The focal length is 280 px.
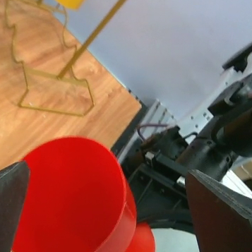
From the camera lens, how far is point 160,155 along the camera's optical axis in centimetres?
31.7

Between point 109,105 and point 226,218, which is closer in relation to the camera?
point 226,218

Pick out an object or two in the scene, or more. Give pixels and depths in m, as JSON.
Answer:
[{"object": "red bowl", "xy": [75, 209], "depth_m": 0.168}]

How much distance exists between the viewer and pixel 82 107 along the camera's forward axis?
24.58 inches

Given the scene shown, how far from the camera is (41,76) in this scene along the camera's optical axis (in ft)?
1.951

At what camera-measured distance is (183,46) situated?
761 mm

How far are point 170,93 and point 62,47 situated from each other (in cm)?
34.4

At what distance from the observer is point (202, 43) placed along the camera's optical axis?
74.1 centimetres

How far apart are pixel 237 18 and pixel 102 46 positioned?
0.370 meters

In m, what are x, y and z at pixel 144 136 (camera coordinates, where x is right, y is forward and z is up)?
(0.047, 0.724, -0.028)

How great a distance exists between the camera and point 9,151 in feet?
1.472

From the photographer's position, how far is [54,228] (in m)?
0.164

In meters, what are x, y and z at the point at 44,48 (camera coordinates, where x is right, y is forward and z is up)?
(-0.194, 0.652, 0.185)

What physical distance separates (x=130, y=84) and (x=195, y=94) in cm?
20.0

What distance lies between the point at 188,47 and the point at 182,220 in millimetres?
569

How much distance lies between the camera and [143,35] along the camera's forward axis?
30.73 inches

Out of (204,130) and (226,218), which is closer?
(226,218)

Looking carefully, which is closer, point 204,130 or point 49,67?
point 204,130
